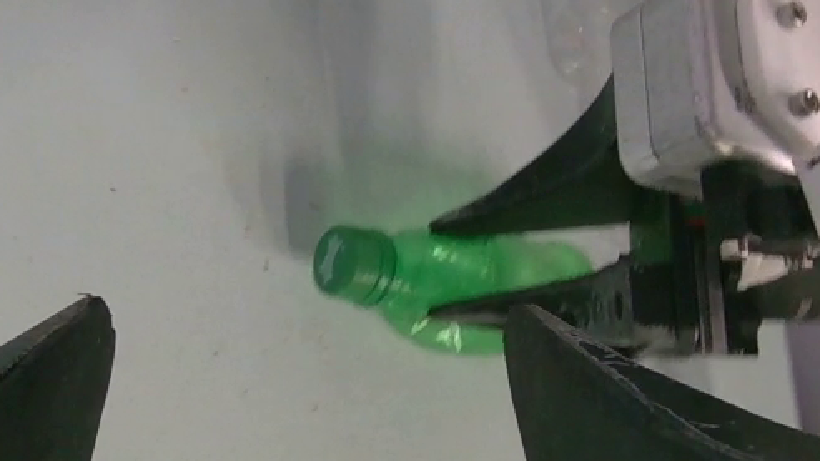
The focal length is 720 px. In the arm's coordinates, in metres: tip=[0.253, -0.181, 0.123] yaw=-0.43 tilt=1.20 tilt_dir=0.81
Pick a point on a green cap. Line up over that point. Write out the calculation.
Green cap: at (353, 263)
Where the gripper would land: (84, 344)
Offset right in the image ≈ 0.089 m
Offset up in the image ≈ 0.032 m
Image right, in the arm's axes = (cos(yaw), sin(yaw)) = (cos(-0.43), sin(-0.43)) = (0.909, -0.417)
Image up, in the arm's axes = (-sin(yaw), cos(yaw)) = (0.417, 0.909)
Move = offset right * image right + offset up * image up = 0.089 * (0.909, -0.417) + 0.032 * (0.417, 0.909) = (0.094, -0.008) m
Goal = tip + move = (0.253, -0.181) + (0.094, -0.008) = (0.347, -0.189) m
Distance to move = sqrt(0.094^2 + (-0.008)^2) = 0.094 m
Already lined up (within 0.02 m)? 0.094 >= 0.02, so no
